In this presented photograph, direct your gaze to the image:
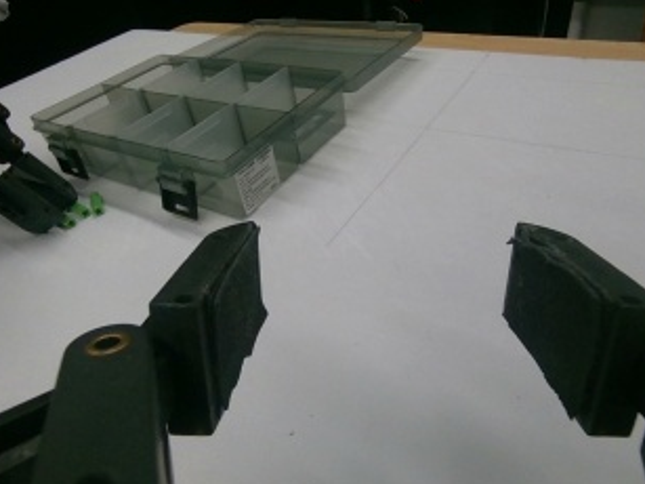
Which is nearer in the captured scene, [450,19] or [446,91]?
[446,91]

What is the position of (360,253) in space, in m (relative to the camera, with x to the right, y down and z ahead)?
(0.020, 0.006, 0.239)

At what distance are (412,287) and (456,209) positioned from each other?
0.210ft

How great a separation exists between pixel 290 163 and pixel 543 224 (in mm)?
157

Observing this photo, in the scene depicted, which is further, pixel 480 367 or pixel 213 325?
pixel 480 367

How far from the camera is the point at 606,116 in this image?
30.5cm

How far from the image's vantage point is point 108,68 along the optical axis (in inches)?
21.20

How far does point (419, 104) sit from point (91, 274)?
26.0 cm

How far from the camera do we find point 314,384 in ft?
0.605

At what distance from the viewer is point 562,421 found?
15.7cm

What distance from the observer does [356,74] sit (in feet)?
1.101

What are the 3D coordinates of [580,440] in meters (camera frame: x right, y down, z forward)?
(0.089, 0.068, 0.151)

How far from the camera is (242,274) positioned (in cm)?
9.1

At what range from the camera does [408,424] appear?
16.6 cm

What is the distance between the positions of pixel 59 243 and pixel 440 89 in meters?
0.299

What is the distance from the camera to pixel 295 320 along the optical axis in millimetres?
211

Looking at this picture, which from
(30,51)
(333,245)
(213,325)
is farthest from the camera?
(30,51)
